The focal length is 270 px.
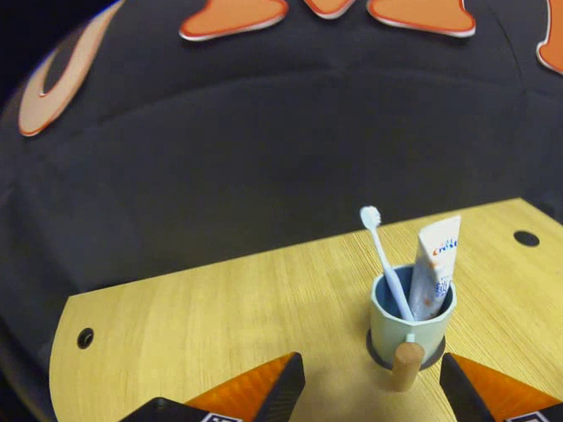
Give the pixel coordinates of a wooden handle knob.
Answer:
(406, 366)

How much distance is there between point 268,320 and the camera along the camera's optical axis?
0.273m

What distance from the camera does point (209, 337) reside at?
0.863ft

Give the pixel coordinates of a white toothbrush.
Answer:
[381, 255]

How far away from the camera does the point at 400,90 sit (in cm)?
26.4

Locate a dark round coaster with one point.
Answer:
(372, 352)

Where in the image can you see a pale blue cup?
[407,324]

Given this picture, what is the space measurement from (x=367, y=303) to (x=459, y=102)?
313 mm

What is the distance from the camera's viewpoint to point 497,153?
29.8 centimetres

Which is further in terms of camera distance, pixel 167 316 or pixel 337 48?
pixel 167 316

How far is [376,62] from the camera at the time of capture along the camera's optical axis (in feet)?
0.826

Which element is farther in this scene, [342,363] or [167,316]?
[167,316]

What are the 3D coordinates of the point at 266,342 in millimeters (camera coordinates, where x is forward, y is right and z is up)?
(245, -23, -148)

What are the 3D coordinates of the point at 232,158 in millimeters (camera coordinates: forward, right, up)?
(308, -60, 69)

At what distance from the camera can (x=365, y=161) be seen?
314 millimetres

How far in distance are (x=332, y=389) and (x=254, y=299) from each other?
154 mm

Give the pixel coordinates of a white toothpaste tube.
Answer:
[436, 267]

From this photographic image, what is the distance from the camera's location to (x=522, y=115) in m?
0.259

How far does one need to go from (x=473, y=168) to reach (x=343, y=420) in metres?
0.398

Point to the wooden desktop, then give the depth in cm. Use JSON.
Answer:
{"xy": [206, 326], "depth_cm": 27.7}

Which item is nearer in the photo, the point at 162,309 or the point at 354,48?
the point at 354,48

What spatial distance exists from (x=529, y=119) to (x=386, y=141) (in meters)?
0.255

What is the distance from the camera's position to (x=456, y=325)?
0.630 ft
